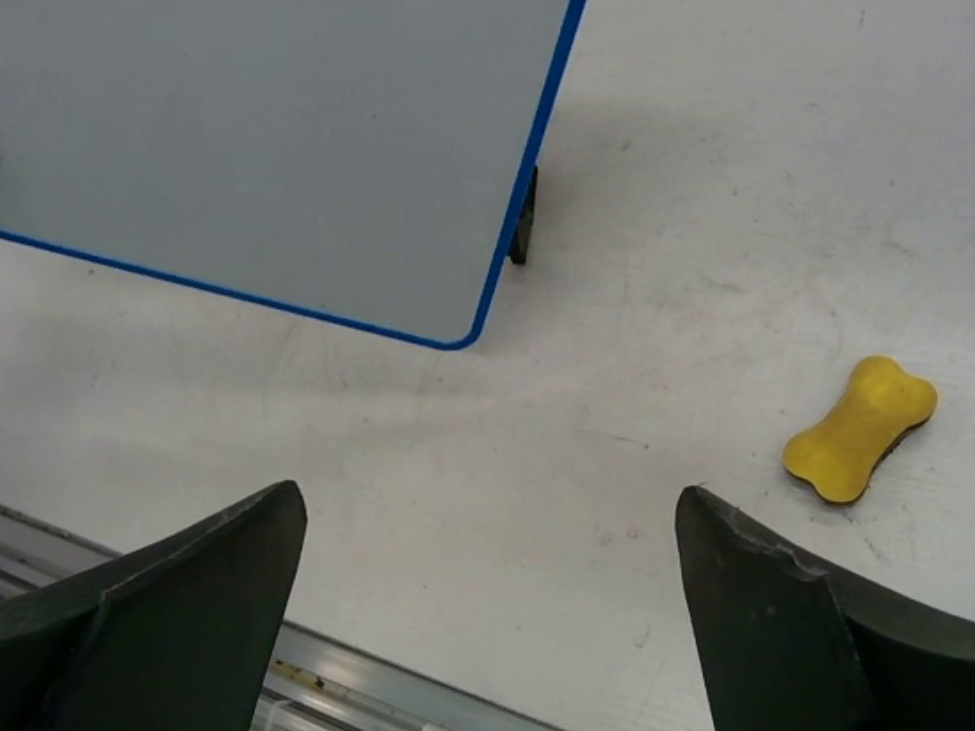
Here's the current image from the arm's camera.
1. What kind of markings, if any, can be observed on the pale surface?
The pale surface bears scattered dark specks, scuffs and faint smudges.
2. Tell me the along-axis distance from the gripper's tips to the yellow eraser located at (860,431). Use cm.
12
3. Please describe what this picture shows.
The picture shows a gripper's two dark fingers above a scuffed, pale surface, on which there are a yellow bone-shaped object and a grey panel with a blue edge, with metallic rails visible at the lower left.
